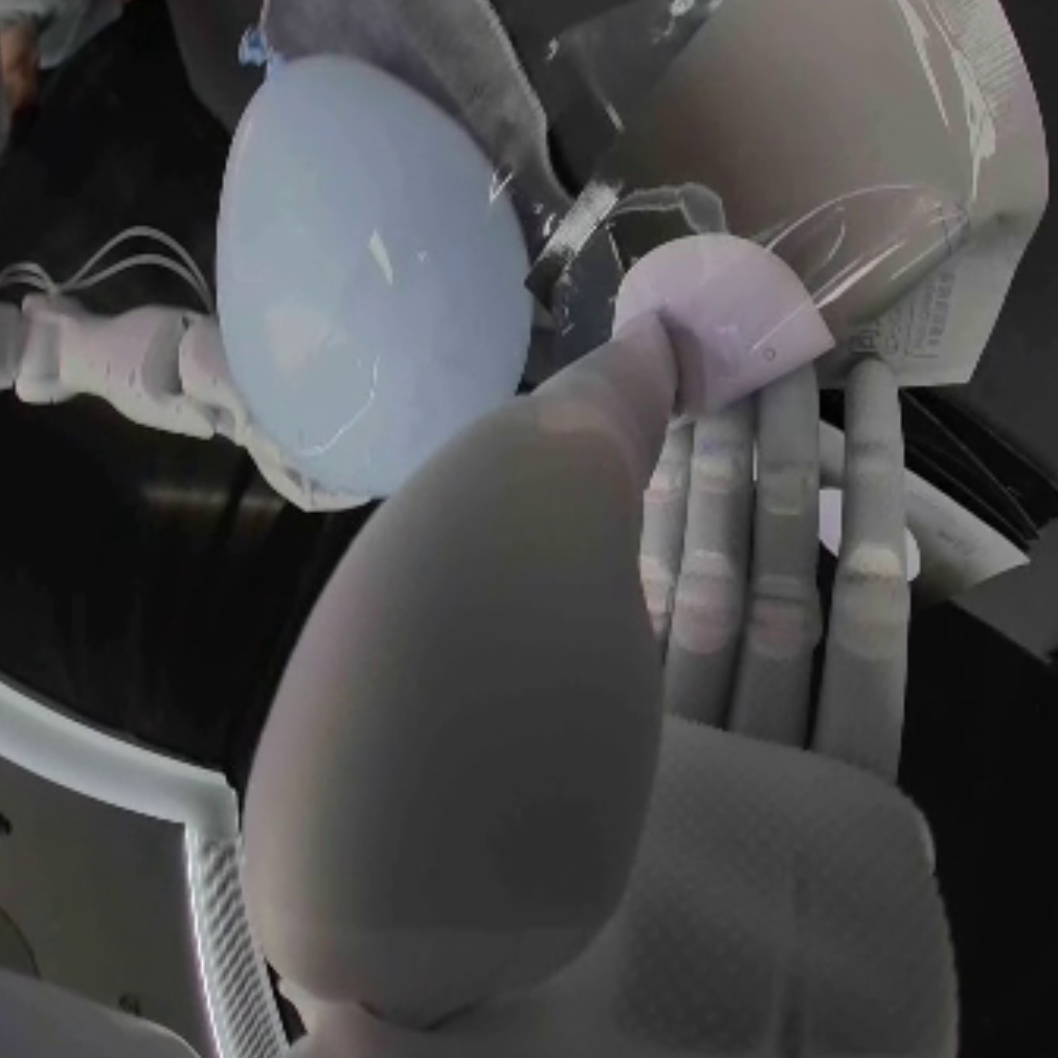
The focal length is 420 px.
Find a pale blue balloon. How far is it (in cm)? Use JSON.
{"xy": [372, 262], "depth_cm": 15.4}
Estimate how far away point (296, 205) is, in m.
0.141
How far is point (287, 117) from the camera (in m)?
0.135
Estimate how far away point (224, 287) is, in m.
0.151
